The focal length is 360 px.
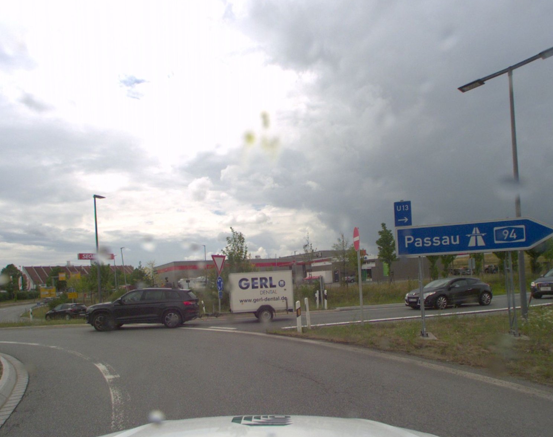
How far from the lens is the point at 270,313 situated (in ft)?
47.3

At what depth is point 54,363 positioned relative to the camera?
6874 millimetres

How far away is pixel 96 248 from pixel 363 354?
57.0 feet

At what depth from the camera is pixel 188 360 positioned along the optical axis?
6.92m

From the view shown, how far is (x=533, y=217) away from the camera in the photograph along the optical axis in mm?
8932

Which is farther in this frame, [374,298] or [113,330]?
[374,298]

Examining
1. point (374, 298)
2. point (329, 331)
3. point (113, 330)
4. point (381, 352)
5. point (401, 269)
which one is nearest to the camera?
point (381, 352)

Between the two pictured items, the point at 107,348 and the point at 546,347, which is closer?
the point at 546,347

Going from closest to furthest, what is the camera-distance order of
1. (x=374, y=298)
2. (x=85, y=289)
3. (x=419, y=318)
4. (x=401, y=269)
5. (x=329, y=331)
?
1. (x=329, y=331)
2. (x=419, y=318)
3. (x=374, y=298)
4. (x=85, y=289)
5. (x=401, y=269)

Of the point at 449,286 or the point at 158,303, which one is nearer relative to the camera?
the point at 158,303

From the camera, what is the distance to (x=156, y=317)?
13.7 metres

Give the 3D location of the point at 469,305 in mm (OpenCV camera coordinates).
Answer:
(9050, 4074, 17066)

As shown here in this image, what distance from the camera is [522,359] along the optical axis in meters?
6.17

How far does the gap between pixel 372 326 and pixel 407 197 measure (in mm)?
3924

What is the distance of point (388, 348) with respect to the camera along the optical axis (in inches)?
298

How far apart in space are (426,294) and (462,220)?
26.2 feet

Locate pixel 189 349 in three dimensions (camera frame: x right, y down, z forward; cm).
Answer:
(-207, 306, 805)

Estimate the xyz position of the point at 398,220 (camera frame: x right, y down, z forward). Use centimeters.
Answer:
(308, 10, 949)

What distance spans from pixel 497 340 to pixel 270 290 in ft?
28.0

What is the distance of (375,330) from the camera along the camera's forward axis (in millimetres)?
9761

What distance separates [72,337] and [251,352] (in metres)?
7.65

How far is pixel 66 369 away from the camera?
6.32 meters

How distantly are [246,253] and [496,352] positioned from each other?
1082 inches
